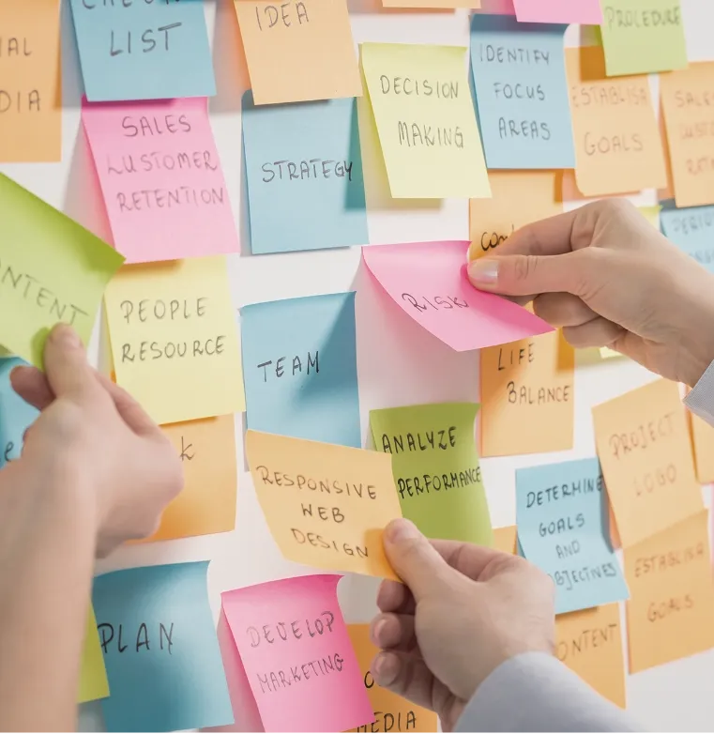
How far off is the yellow sticky note at pixel (175, 338) from whoever took this picture in cm? Answer: 59.6 centimetres
Is the blue sticky note at pixel (303, 175) nearer to the point the photo was taken from than the orange sticky note at pixel (647, 459)? Reply YES or NO. Answer: YES
what depth is the green sticky note at pixel (435, 468) at
Report lengths in cm. Answer: 67.3 centimetres
